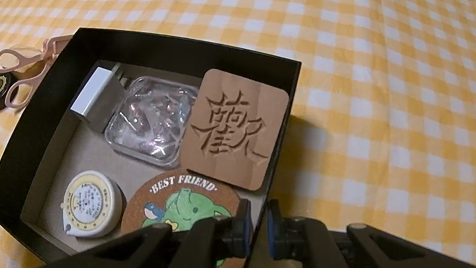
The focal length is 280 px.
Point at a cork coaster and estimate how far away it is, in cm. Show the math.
Pixel: (237, 114)
Edges: (216, 178), (248, 79)
Apparent size = √((248 − 216)² + (178 − 79)²) = 104 px
Actual size ≈ 7.4 cm
Depth = focal length × actual size ÷ apparent size = 280 × 7.4 ÷ 104 = 19.9 cm
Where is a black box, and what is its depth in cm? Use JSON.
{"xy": [36, 146], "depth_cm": 17.9}
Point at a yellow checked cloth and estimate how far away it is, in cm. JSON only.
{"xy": [412, 134], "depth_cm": 22.8}
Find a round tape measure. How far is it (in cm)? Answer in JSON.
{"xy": [91, 205], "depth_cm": 17.9}
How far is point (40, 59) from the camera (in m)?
0.238
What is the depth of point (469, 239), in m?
0.184
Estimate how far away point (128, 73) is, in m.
0.235
